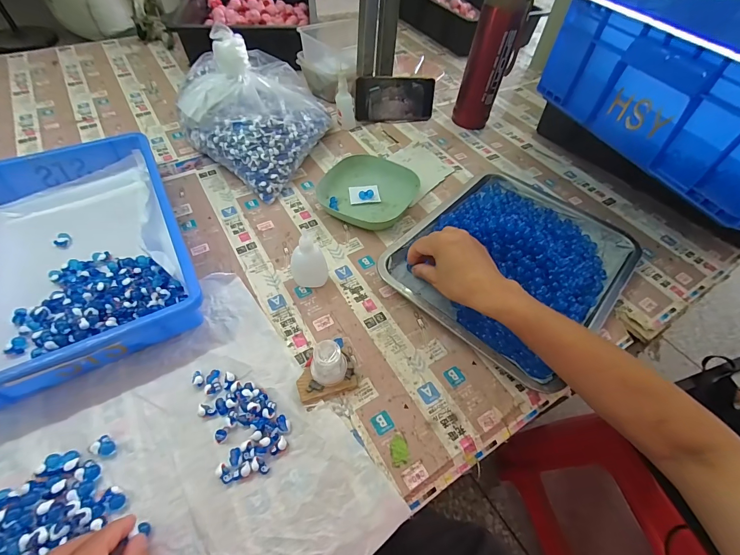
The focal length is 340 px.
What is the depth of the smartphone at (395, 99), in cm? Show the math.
Edges: (355, 99), (433, 99)
Physical span across the line of sight ≈ 15.7 cm
Span in pixels = 433 − 355 = 78 px
Distance = focal length × physical span ÷ span in pixels = 340 × 15.7 ÷ 78 = 68.4 cm
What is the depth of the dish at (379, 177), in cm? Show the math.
Edges: (325, 173), (407, 208)
Physical span across the line of sight ≈ 14.3 cm
Span in pixels = √((407 − 325)² + (208 − 173)²) = 89 px
Distance = focal length × physical span ÷ span in pixels = 340 × 14.3 ÷ 89 = 54.6 cm
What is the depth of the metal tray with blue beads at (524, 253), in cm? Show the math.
Edges: (425, 219), (600, 328)
Physical span across the line of sight ≈ 28.6 cm
Span in pixels = √((600 − 425)² + (328 − 219)²) = 206 px
Distance = focal length × physical span ÷ span in pixels = 340 × 28.6 ÷ 206 = 47.2 cm
